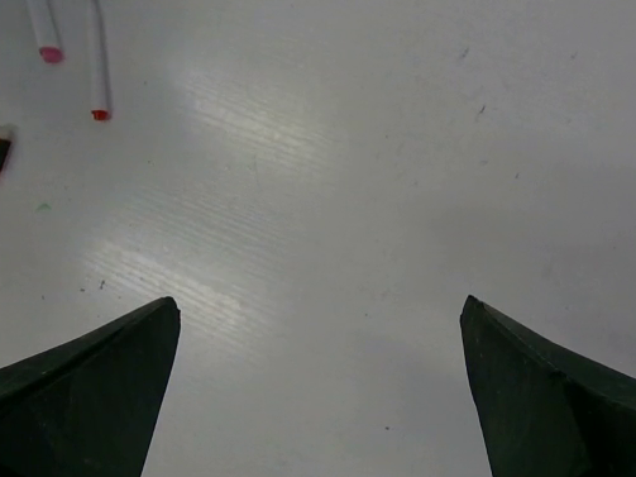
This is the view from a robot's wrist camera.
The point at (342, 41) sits 308mm from the camera.
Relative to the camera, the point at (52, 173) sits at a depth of 348mm.
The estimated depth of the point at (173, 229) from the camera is 332mm.
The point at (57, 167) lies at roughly 347mm from the camera.
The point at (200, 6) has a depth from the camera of 325mm.
